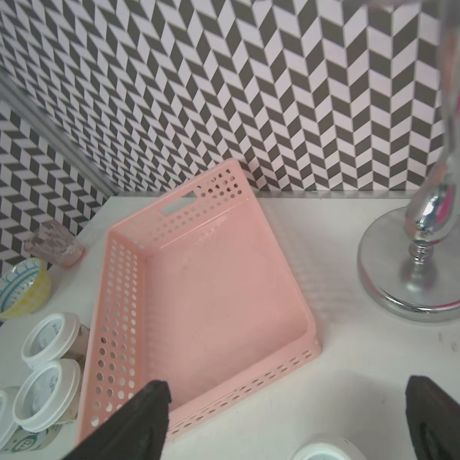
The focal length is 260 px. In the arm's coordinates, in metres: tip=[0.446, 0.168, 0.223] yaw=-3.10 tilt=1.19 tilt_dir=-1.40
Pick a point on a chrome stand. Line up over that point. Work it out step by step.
Chrome stand: pixel (414, 261)
Going straight down, the gripper lands at: (331, 435)
Gap right in the picture ≈ 0.115 m
Gap up in the picture ≈ 0.159 m
Picture right, in the arm's axes = (cos(yaw), sin(yaw)) = (cos(-3.10), sin(-3.10)) = (-0.999, -0.042)
Picture up, in the arm's axes = (-sin(yaw), cos(yaw)) = (0.042, -0.999)
Move = gap right × picture right + gap up × picture up = 0.115 × (-0.999, -0.042) + 0.159 × (0.042, -0.999) = (-0.108, -0.164) m
Goal = tip + move = (0.446, 0.168) + (-0.108, -0.164) = (0.338, 0.004) m
Length of the move = √((-0.108)² + (-0.164)²) = 0.196 m
Lined up before moving (within 0.02 m)? 0.196 ≥ 0.02, so no
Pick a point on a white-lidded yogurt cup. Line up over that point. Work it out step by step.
White-lidded yogurt cup: pixel (46, 404)
Going straight down, the gripper lands at: (331, 435)
Gap right in the picture ≈ -0.306 m
Gap up in the picture ≈ 0.029 m
Picture right, in the arm's axes = (cos(yaw), sin(yaw)) = (cos(-3.10), sin(-3.10)) = (-0.999, -0.042)
Picture up, in the arm's axes = (-sin(yaw), cos(yaw)) = (0.042, -0.999)
Move = gap right × picture right + gap up × picture up = -0.306 × (-0.999, -0.042) + 0.029 × (0.042, -0.999) = (0.307, -0.016) m
Goal = tip + move = (0.446, 0.168) + (0.307, -0.016) = (0.753, 0.152) m
Length of the move = √(0.307² + (-0.016)²) = 0.307 m
Lined up before moving (within 0.02 m)? 0.307 ≥ 0.02, so no
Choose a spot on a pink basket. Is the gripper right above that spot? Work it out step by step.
Pink basket: pixel (204, 320)
Going straight down, the gripper lands at: (331, 435)
Gap right in the picture ≈ -0.167 m
Gap up in the picture ≈ 0.133 m
Picture right, in the arm's axes = (cos(yaw), sin(yaw)) = (cos(-3.10), sin(-3.10)) = (-0.999, -0.042)
Picture up, in the arm's axes = (-sin(yaw), cos(yaw)) = (0.042, -0.999)
Move = gap right × picture right + gap up × picture up = -0.167 × (-0.999, -0.042) + 0.133 × (0.042, -0.999) = (0.172, -0.126) m
Goal = tip + move = (0.446, 0.168) + (0.172, -0.126) = (0.618, 0.042) m
Length of the move = √(0.172² + (-0.126)²) = 0.213 m
Lined up (within 0.02 m)? 0.213 ≥ 0.02, so no
